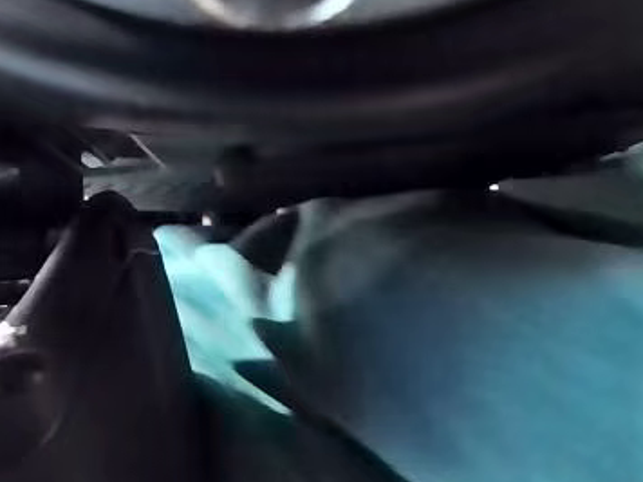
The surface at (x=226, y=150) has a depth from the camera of 67 millimetres.
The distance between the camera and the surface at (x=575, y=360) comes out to 78 millimetres.
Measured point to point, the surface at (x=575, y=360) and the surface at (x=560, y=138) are 30 millimetres apart.
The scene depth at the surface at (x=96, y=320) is 60 millimetres.
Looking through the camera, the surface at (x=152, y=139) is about 64 millimetres away.
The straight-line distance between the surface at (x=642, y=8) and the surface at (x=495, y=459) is 54 millimetres.
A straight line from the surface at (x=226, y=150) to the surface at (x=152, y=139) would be 9 millimetres long.
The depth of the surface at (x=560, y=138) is 81 millimetres.
